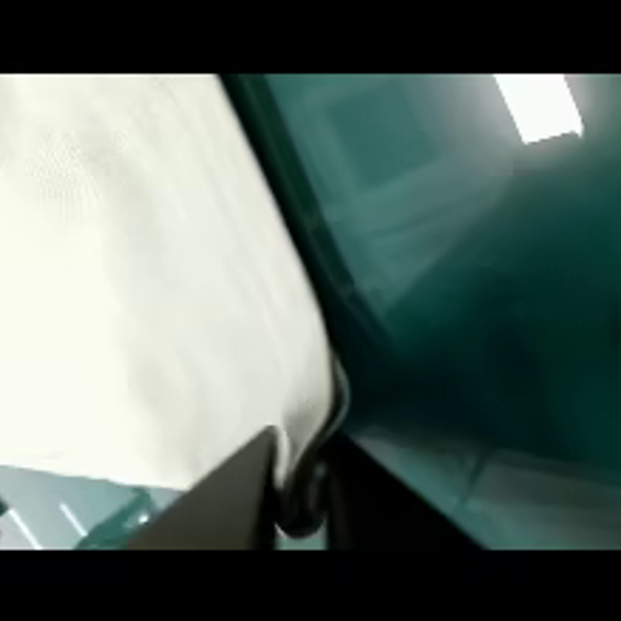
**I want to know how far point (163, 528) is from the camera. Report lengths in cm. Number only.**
10.7

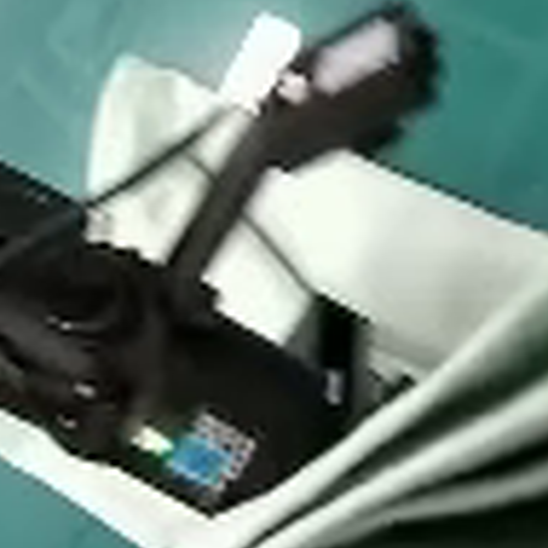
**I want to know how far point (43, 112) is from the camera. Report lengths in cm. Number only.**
73.2

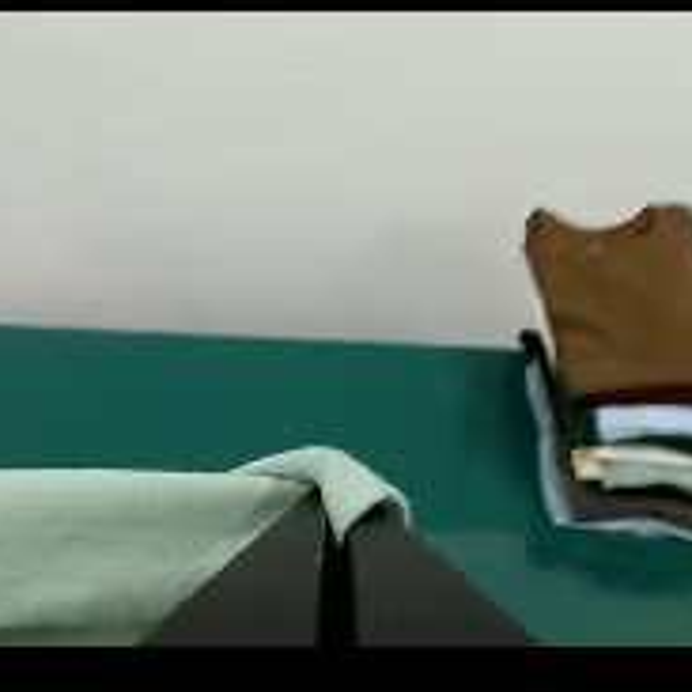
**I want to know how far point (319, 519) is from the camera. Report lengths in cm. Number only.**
14.6

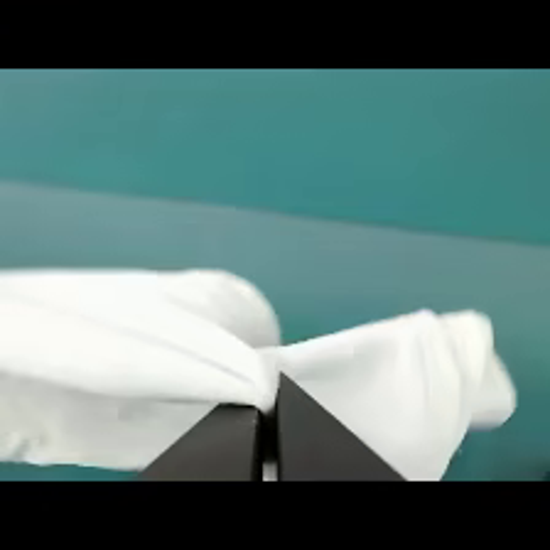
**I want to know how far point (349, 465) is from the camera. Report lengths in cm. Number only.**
10.9

